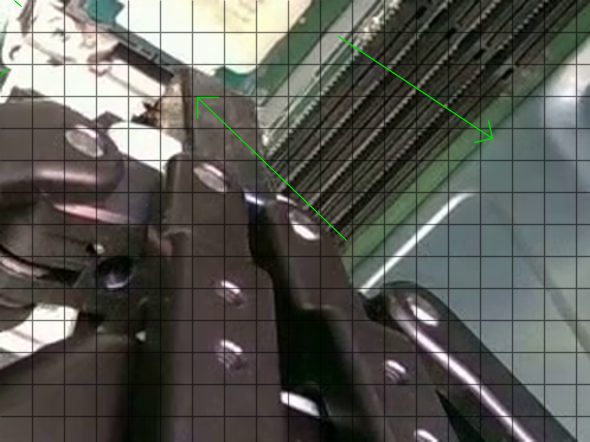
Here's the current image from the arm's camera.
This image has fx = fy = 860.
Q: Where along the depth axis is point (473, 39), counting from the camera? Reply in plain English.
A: From the lens, point (473, 39) is about 8.8 inches away.
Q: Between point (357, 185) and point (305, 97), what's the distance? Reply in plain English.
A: Between point (357, 185) and point (305, 97), the distance is 1.3 inches.
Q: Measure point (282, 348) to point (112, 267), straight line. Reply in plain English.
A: The distance separating point (282, 348) and point (112, 267) is roughly 1.0 inches.
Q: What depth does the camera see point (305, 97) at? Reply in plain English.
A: The camera is separated from point (305, 97) by 8.9 inches.
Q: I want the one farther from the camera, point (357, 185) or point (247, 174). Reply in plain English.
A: Between point (357, 185) and point (247, 174), the one lying at greater depth is point (357, 185).
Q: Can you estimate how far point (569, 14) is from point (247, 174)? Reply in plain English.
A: The distance separating point (247, 174) and point (569, 14) is roughly 4.8 inches.
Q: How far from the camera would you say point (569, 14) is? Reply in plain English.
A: The distance from the camera to point (569, 14) is 8.8 inches.
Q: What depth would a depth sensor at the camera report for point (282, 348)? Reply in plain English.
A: The camera sees point (282, 348) at a depth of 4.4 inches.
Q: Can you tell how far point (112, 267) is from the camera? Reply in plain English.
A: Seen from the camera, point (112, 267) lies at a depth of 4.5 inches.
